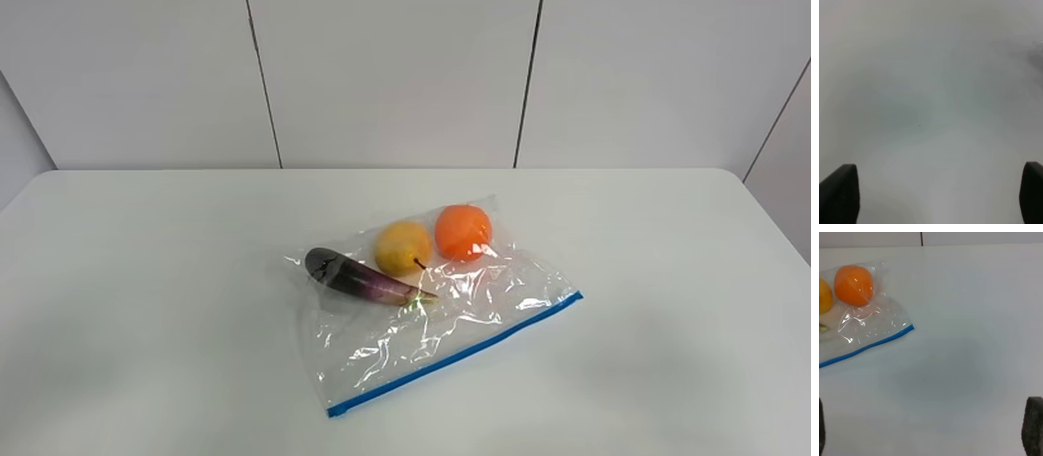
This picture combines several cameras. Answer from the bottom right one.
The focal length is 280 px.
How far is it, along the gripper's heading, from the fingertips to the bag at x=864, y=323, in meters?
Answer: Roughly 0.393 meters.
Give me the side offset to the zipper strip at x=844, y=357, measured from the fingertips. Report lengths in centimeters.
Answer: 10.8 centimeters left.
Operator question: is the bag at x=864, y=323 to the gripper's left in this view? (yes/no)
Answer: Yes.
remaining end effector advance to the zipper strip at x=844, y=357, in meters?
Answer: Roughly 0.328 meters.
